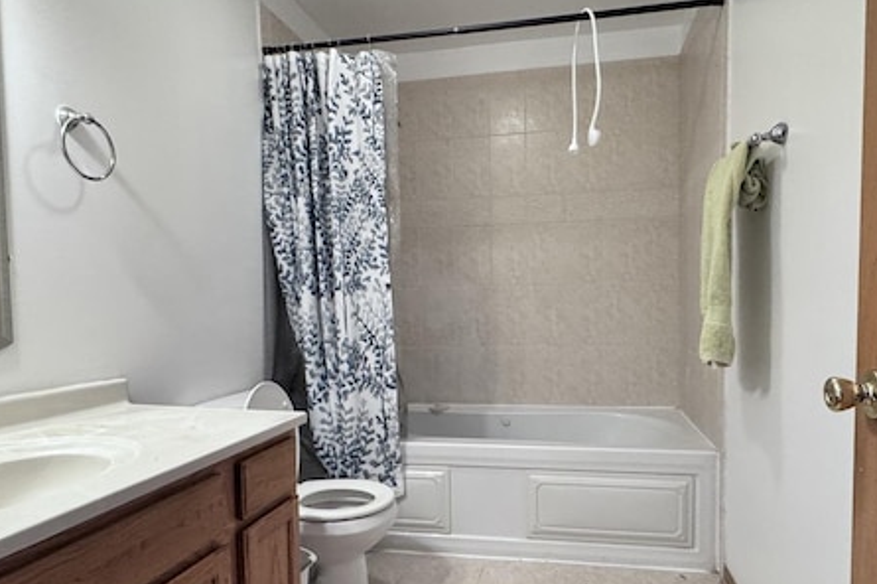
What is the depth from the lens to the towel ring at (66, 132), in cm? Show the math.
Edge pixels: (86, 112), (86, 180)
Actual span across the view ~ 17.1 cm
Span in pixels = 180 - 112 = 68 px
Focal length ~ 540 px
Distance = focal length * actual span / span in pixels = 540 * 17.1 / 68 = 135.8 cm
